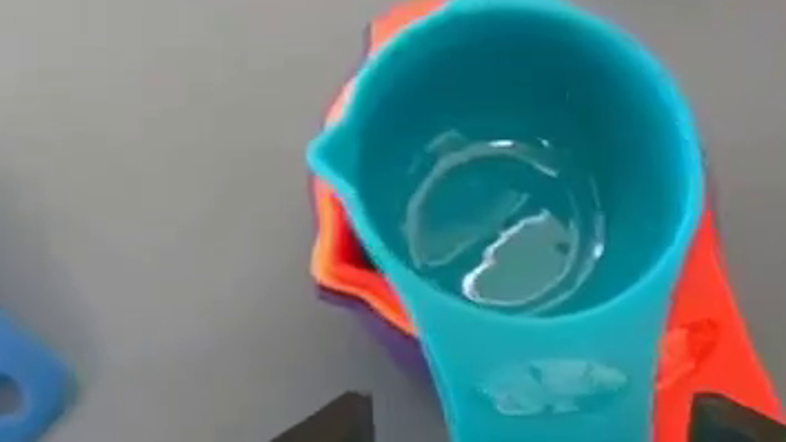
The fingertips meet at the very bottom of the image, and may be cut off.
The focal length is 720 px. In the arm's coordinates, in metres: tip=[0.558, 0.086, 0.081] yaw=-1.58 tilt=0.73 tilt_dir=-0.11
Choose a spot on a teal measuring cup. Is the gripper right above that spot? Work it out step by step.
Teal measuring cup: at (518, 183)
Going straight down, the gripper lands at: (523, 436)
Error right in the image ~ 0.004 m
Error up in the image ~ 0.061 m
Image right, in the arm's axes = (cos(yaw), sin(yaw)) = (cos(-1.58), sin(-1.58)) = (-0.009, -1.000)
Image up, in the arm's axes = (-sin(yaw), cos(yaw)) = (1.000, -0.009)
Move = error right * image right + error up * image up = 0.004 * (-0.009, -1.000) + 0.061 * (1.000, -0.009) = (0.061, -0.005) m
New position = tip + move = (0.558, 0.086) + (0.061, -0.005) = (0.619, 0.081) m
Length of the move = sqrt(0.061**2 + (-0.005)**2) = 0.061 m
Lined up (within 0.02 m)? 0.061 >= 0.02, so no
